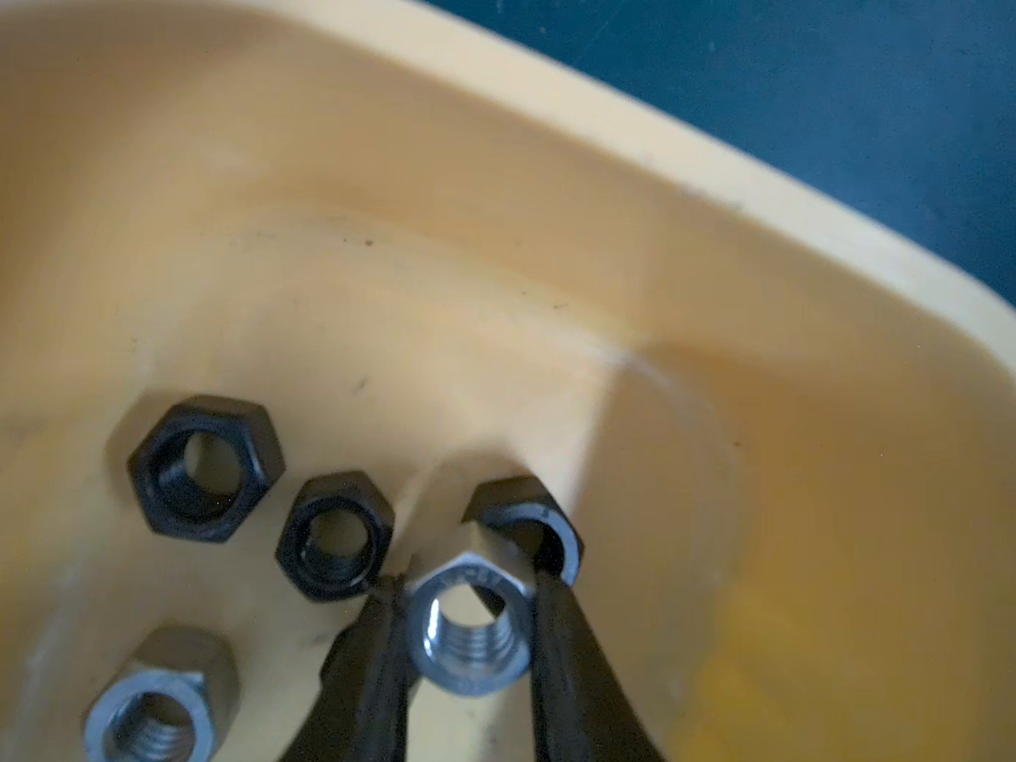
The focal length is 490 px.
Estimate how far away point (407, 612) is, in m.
0.085
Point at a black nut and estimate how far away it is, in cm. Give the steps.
Pixel: (185, 511)
Opposite edges: (155, 425), (254, 507)
Size in pixels = sqrt((254 - 155)**2 + (507 - 425)**2) = 129 px
Real size ~ 2.3 cm
Distance from the camera = focal length * real size / size in pixels = 490 * 2.3 / 129 = 8.7 cm
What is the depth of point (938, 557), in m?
0.074
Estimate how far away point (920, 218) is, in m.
0.126
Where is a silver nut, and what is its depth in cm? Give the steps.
Pixel: (473, 660)
Opposite edges: (409, 608), (531, 608)
Size in pixels = 531 - 409 = 122 px
Real size ~ 2.1 cm
Distance from the camera = focal length * real size / size in pixels = 490 * 2.1 / 122 = 8.4 cm
